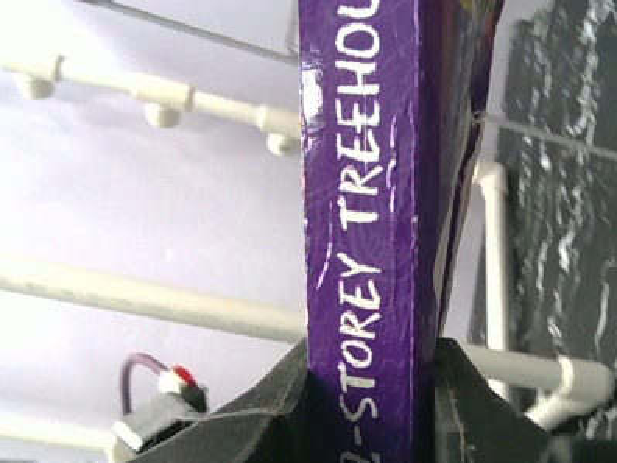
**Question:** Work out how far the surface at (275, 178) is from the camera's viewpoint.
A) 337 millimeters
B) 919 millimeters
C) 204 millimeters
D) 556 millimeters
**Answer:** B

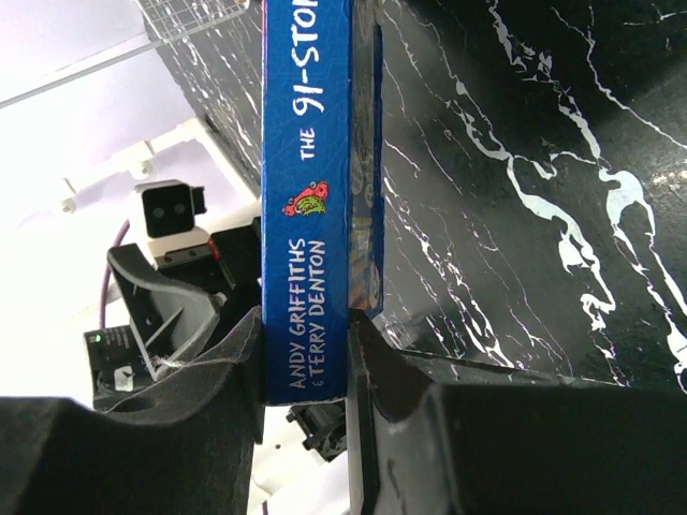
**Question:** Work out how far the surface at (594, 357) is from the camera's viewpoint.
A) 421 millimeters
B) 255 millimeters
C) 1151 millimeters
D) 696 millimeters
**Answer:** B

